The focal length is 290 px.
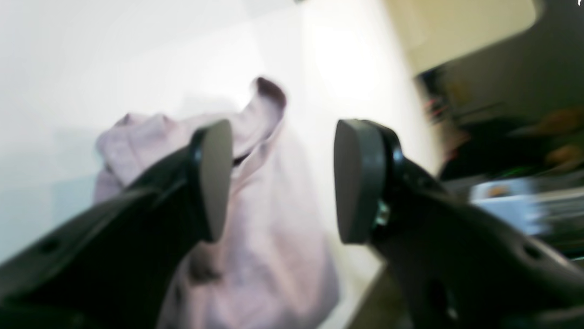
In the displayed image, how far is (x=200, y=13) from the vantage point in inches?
10.97

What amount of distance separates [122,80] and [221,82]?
0.313 feet

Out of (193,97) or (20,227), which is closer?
(20,227)

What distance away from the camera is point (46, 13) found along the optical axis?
0.561ft

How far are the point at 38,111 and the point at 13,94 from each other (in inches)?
0.51

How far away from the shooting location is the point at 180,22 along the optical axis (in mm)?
255

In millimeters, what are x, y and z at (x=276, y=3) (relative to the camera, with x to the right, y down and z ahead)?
(-22, -226, 405)

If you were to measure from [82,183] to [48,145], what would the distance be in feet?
0.087

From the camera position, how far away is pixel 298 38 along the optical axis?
16.86 inches

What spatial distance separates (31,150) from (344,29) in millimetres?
561

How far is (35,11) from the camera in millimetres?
167

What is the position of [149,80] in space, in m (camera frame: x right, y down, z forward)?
(-0.107, -0.063, 0.217)

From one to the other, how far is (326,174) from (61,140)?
0.928ft

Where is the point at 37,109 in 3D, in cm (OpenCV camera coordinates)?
(-14.0, -3.0, 15.7)

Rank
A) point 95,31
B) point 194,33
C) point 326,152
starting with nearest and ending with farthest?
point 95,31 < point 194,33 < point 326,152

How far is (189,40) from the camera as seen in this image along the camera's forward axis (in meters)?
0.259

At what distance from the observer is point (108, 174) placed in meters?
0.171

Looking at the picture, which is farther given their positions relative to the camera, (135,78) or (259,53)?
(259,53)

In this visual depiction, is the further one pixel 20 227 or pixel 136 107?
pixel 136 107

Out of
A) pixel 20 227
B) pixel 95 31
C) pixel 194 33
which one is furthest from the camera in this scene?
pixel 194 33

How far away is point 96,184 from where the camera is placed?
169mm

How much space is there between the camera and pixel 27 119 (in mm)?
152

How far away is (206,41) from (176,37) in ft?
0.111
